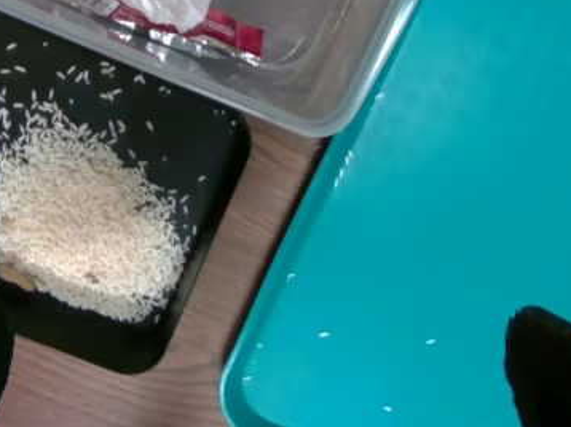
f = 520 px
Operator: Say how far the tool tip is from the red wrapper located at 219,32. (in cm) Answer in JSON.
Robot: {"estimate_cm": 21.6}
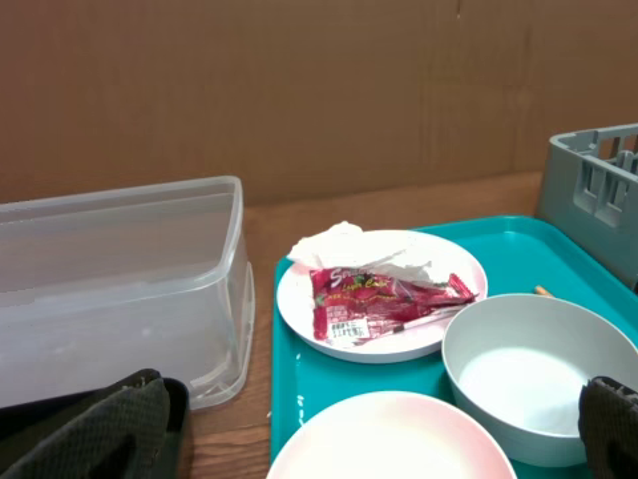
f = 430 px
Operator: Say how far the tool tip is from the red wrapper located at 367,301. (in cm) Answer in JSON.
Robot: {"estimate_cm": 25.4}
